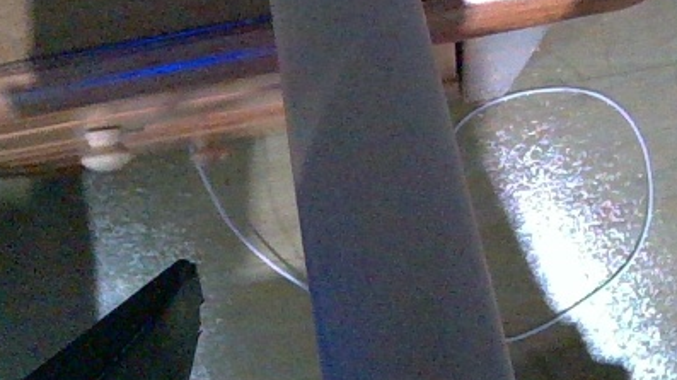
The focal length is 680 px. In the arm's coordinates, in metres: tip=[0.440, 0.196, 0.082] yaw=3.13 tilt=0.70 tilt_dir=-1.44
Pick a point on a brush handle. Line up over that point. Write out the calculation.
Brush handle: at (367, 147)
Spot straight below the gripper: (469, 288)
Error right in the image: about -0.013 m
Error up in the image: about 0.019 m
Image right, in the arm's axes = (cos(yaw), sin(yaw)) = (cos(3.13), sin(3.13)) = (-1.000, 0.012)
Image up, in the arm's axes = (-sin(yaw), cos(yaw)) = (-0.012, -1.000)
Move = error right * image right + error up * image up = -0.013 * (-1.000, 0.012) + 0.019 * (-0.012, -1.000) = (0.013, -0.019) m
New position = tip + move = (0.440, 0.196) + (0.013, -0.019) = (0.453, 0.177) m
Length of the move = sqrt(0.013^2 + (-0.019)^2) = 0.023 m
Lined up before moving (within 0.02 m)? 0.023 >= 0.02, so no
